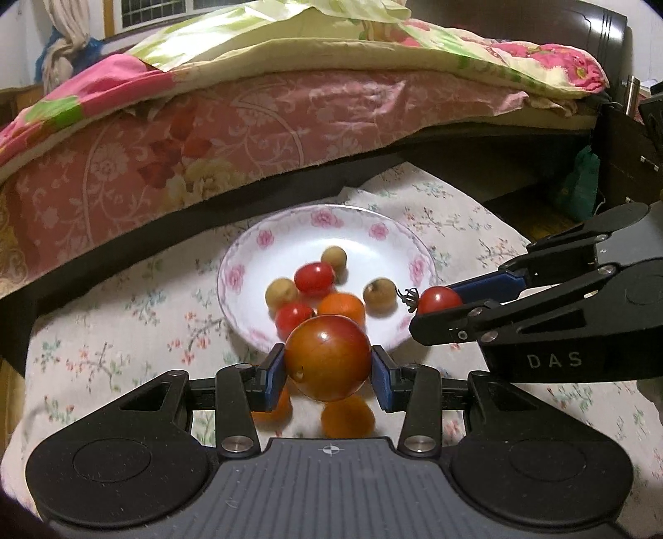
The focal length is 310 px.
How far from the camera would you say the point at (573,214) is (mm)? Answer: That's 875 millimetres.
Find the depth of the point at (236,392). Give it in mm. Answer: Looks like 86 millimetres.
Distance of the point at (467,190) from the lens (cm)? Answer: 54 centimetres from the camera.
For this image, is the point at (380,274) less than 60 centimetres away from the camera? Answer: yes
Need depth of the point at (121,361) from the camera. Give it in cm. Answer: It's about 22 centimetres away.
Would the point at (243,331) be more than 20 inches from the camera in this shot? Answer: no
